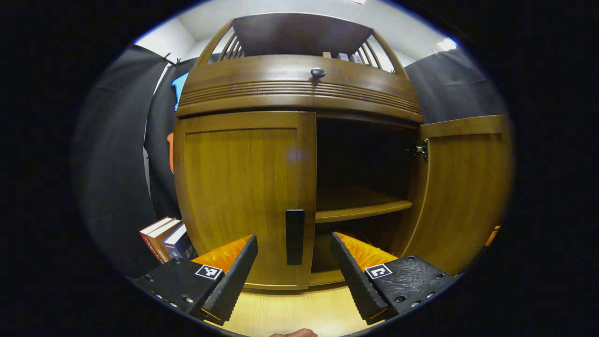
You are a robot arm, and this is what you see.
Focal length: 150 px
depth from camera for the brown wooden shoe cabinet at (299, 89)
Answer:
22.8 centimetres or so.
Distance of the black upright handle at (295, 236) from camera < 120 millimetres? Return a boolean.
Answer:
False
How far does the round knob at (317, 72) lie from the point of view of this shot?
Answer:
Its depth is about 21.4 centimetres.
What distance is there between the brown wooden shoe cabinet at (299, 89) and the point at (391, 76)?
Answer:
Somewhere around 24.9 centimetres.
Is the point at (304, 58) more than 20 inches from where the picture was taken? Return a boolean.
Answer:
False
